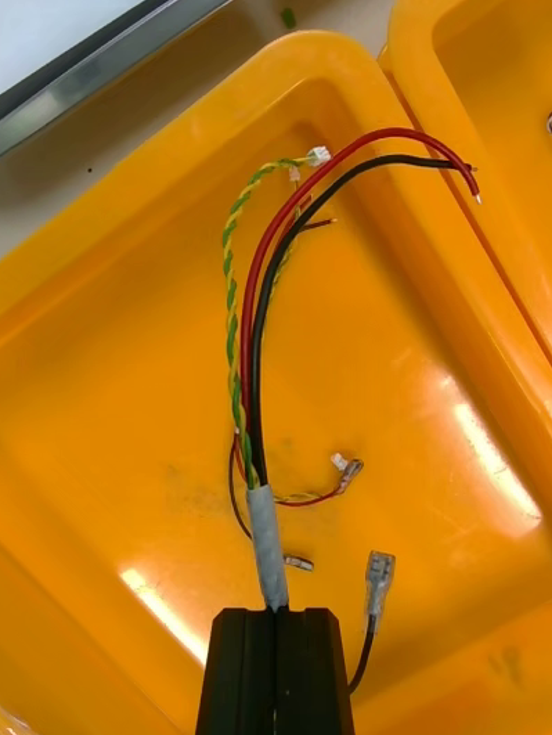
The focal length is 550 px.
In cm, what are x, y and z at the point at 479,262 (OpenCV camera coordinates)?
(7.4, -3.8, 19.9)

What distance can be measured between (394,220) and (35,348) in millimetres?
182

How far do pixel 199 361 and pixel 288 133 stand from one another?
0.115 m

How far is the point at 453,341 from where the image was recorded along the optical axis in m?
0.268

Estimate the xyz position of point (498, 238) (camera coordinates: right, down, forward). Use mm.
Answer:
(81, -47, 197)

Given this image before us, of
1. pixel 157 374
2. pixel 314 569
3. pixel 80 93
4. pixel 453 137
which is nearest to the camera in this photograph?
pixel 453 137

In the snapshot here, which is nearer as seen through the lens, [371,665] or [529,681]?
[529,681]

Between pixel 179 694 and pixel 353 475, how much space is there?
0.600 ft

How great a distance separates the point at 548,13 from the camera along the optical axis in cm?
23.0

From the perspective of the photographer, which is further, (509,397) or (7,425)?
(7,425)

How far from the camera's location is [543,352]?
8.24 inches

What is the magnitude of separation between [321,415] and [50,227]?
15.6 centimetres

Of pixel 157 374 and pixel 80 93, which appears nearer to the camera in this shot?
pixel 80 93

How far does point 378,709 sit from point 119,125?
1.162 feet

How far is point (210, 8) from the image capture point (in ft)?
0.667

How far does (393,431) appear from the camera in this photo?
285mm

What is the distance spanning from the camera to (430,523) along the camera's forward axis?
302 millimetres

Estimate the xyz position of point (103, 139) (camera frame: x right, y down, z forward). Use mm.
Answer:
(-79, -104, 246)

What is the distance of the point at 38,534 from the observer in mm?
301

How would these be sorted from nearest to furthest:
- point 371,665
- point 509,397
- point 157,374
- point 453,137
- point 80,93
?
point 453,137, point 80,93, point 509,397, point 157,374, point 371,665

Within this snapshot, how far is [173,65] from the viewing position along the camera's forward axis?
237 mm

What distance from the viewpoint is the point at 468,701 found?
0.304 metres

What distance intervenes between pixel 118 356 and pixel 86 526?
100 millimetres
